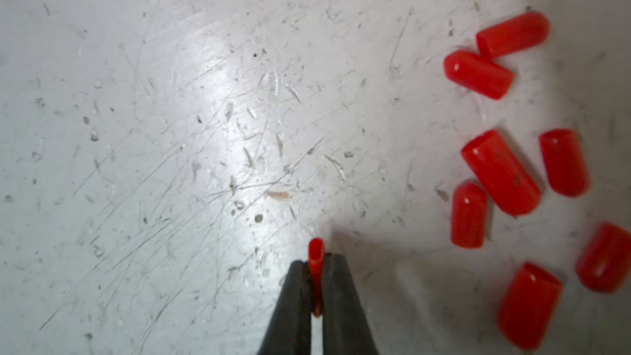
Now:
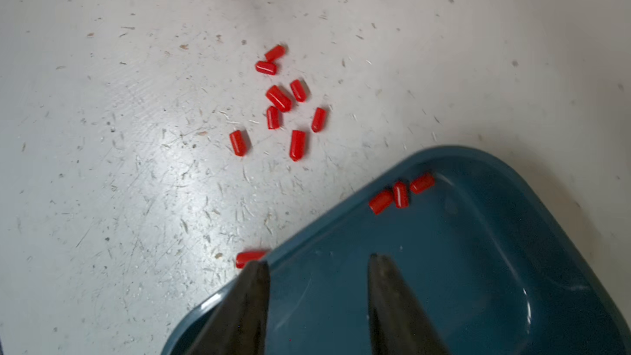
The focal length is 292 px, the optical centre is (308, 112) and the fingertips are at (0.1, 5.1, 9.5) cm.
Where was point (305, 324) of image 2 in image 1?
out of view
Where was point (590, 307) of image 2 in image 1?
out of view
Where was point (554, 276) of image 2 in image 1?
out of view
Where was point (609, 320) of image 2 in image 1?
out of view
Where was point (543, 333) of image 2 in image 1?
out of view
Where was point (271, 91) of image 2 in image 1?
[480, 143]
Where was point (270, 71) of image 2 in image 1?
[485, 86]
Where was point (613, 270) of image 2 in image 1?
out of view
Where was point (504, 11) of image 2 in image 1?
out of view
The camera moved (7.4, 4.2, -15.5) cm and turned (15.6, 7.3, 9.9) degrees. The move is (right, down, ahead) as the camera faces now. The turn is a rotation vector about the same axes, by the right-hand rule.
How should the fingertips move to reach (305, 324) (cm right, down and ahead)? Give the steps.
Match in image 1: out of view, so can't triangulate
Depth ~ 22.2 cm
Right of the camera ~ -0.2 cm
Down from the camera ~ 15.0 cm
Offset = (right, down, depth) - fingertips = (-0.2, 15.0, 22.2) - (0.1, 5.1, 9.5) = (-0.3, 9.9, 12.7) cm
Between the fingers? no
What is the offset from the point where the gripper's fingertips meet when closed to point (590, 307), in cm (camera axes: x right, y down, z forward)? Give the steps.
Match in image 1: out of view, so can't triangulate
Depth ~ 17.1 cm
Right of the camera ~ 16.5 cm
Down from the camera ~ 10.7 cm
Offset = (right, down, depth) - fingertips = (16.5, 10.7, 17.1) - (0.1, 5.1, 9.5) = (16.4, 5.6, 7.6) cm
Between the fingers? no
